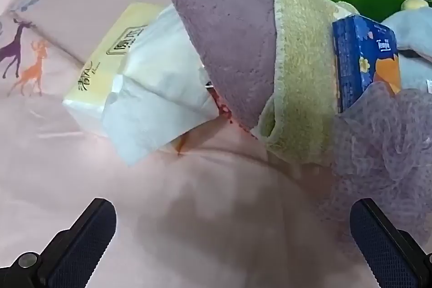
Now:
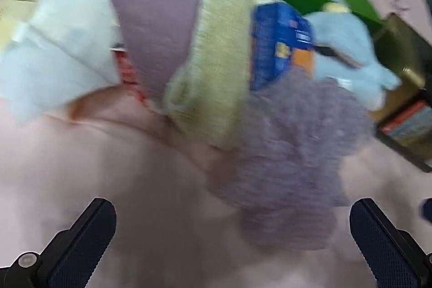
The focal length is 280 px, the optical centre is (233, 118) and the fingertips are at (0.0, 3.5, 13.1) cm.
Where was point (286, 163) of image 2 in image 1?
[374, 178]
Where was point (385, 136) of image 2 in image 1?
out of view
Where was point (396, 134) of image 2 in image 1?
out of view
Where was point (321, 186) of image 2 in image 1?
[413, 195]
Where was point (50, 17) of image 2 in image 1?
[142, 66]
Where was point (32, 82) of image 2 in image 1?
[136, 128]
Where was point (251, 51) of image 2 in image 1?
[334, 69]
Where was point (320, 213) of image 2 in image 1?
[413, 222]
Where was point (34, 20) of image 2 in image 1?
[128, 71]
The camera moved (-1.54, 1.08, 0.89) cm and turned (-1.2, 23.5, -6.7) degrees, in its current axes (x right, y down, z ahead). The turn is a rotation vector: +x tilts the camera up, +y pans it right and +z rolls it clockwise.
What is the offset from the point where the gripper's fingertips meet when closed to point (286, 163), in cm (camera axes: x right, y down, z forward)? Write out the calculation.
Match in image 1: (374, 178)
Lens distortion: too large to triangulate
Estimated depth: about 14.5 cm
Right of the camera = (x - centre x) * depth / focal length = (286 - 233) * 14.5 / 280 = 2.7 cm
Down from the camera = (y - centre y) * depth / focal length = (163 - 118) * 14.5 / 280 = 2.3 cm
From the fingertips = (right, down, depth) - fingertips = (2.7, 2.3, 14.5) - (0.0, 3.5, 13.1) = (2.7, -1.2, 1.4) cm
Would closing now pinch that exact spot? no
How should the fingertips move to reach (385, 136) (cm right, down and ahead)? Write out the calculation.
Match in image 1: out of view, so can't triangulate
Estimated depth: about 27.1 cm
Right of the camera: about 16.3 cm
Down from the camera: about 1.9 cm
From the fingertips = (right, down, depth) - fingertips = (16.3, 1.9, 27.1) - (0.0, 3.5, 13.1) = (16.3, -1.6, 14.0) cm
Would closing now pinch that exact spot? no
